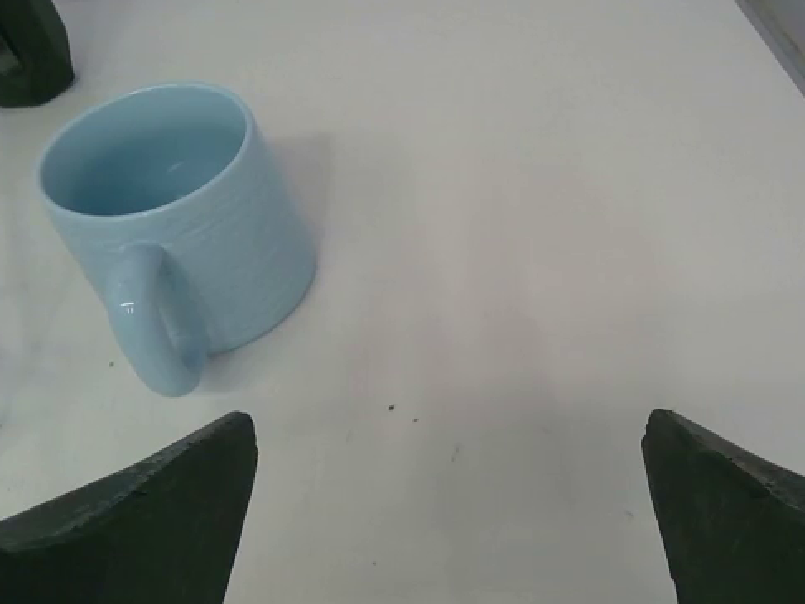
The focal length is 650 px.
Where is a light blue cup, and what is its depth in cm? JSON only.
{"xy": [158, 260], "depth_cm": 24.5}
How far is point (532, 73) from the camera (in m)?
0.429
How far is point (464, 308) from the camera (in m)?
0.313
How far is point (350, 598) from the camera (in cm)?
23.5
